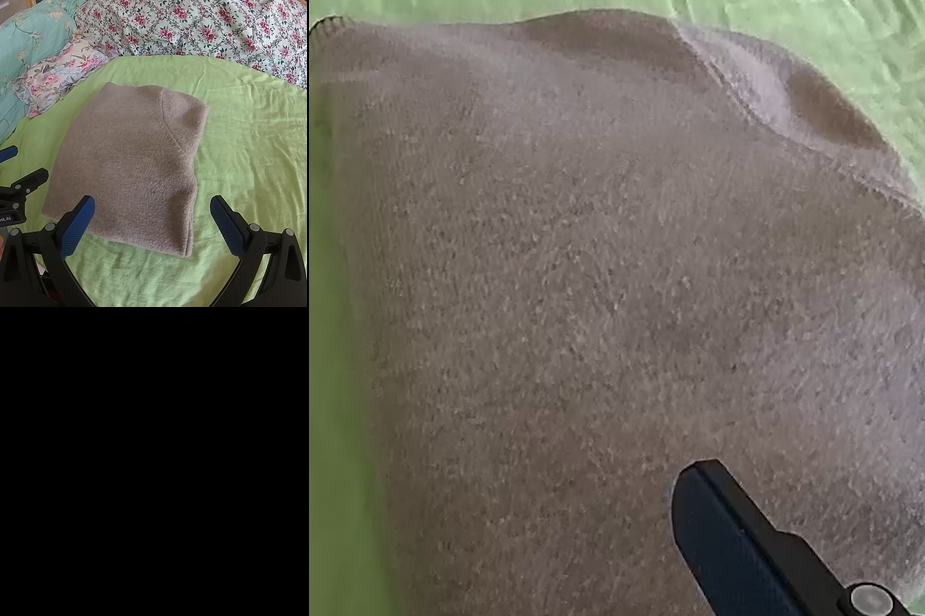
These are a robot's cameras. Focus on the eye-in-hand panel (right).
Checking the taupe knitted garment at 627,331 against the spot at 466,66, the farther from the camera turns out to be the spot at 466,66.
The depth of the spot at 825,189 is 0.250 metres.
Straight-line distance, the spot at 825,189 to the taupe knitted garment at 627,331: 0.109 metres.
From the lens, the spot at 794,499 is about 0.186 metres away.
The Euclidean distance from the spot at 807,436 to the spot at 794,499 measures 0.021 metres.
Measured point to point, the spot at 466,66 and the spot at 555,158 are 0.075 metres apart.
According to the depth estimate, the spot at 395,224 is 0.202 metres from the camera.
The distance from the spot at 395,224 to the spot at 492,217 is 0.032 metres.
